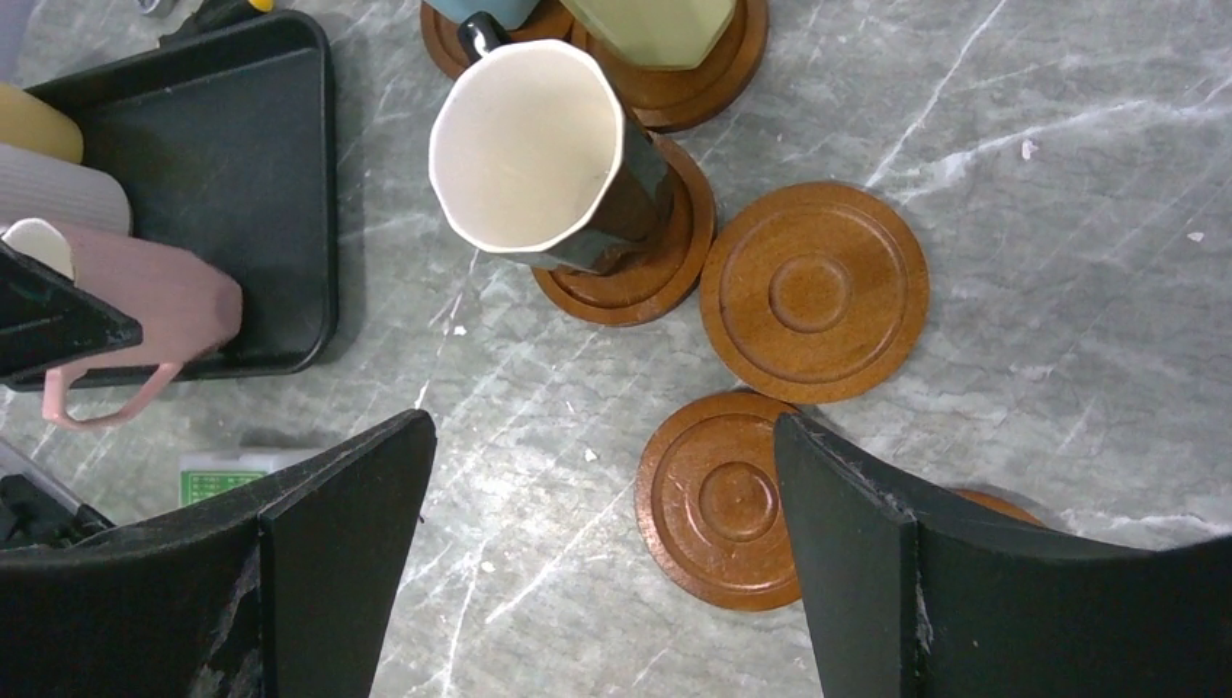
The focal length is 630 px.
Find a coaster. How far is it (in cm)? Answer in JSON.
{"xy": [712, 524], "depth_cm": 32.6}
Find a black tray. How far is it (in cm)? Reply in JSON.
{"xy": [202, 115], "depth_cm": 46.6}
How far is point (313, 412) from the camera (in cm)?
42.2
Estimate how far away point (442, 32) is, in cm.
38.7
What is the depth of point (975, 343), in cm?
29.6
